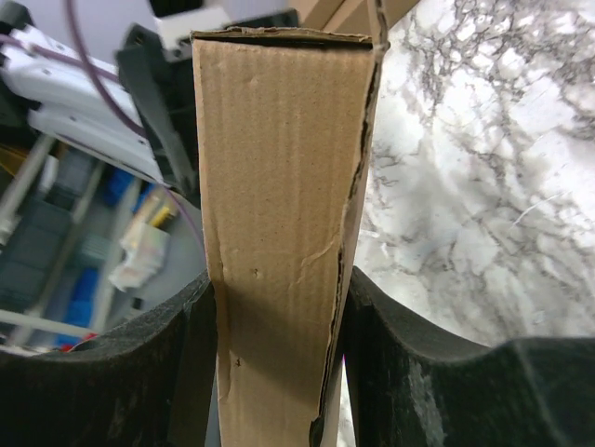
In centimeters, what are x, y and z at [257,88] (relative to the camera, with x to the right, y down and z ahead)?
(-1.1, -3.5, 9.3)

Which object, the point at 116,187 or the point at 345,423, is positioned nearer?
the point at 345,423

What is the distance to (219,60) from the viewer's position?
0.09 meters

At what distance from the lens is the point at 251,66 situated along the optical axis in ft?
0.30

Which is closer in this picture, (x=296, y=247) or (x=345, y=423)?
(x=296, y=247)

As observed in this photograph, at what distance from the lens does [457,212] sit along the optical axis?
1.087 feet

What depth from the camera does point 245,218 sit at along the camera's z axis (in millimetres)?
109

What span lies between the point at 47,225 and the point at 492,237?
7.613 feet

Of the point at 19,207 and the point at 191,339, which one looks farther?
the point at 19,207

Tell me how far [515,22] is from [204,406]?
1.439 feet

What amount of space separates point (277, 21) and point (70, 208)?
2.49 meters

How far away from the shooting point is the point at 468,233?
31.6cm

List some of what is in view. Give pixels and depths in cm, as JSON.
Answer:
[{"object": "narrow box wall", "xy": [278, 278], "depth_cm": 11.5}]

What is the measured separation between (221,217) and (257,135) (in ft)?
0.09

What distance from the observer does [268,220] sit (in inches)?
4.26

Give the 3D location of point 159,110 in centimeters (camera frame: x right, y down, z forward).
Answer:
(-9.8, -8.1, 25.6)

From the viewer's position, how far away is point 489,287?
0.28m

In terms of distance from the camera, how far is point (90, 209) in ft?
8.14
